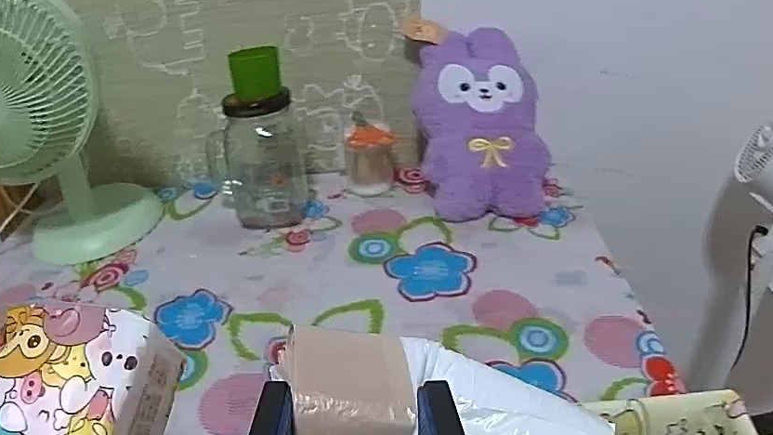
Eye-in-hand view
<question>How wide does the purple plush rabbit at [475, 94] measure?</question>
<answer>12.1 cm</answer>
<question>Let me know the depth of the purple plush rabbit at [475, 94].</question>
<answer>57.4 cm</answer>
